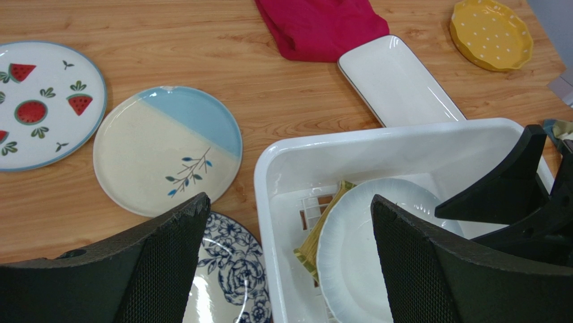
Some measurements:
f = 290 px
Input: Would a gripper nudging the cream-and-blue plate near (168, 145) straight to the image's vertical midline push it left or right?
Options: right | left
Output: right
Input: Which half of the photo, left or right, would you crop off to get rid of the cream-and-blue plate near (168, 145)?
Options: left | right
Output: left
